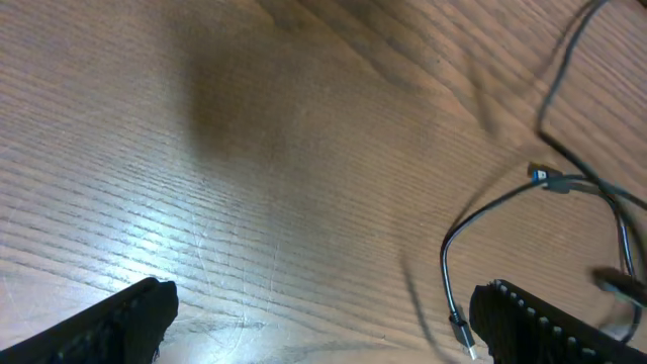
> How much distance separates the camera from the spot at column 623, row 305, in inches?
Roughly 13.1 inches.
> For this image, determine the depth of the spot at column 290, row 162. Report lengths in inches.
Roughly 8.2 inches.
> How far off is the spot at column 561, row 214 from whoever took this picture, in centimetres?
Roughly 28.5 centimetres.
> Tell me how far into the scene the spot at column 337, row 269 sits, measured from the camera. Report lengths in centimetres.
Roughly 23.0 centimetres.
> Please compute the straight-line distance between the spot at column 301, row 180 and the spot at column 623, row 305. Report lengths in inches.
Roughly 14.3 inches.
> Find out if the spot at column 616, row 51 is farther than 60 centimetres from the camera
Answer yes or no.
No.
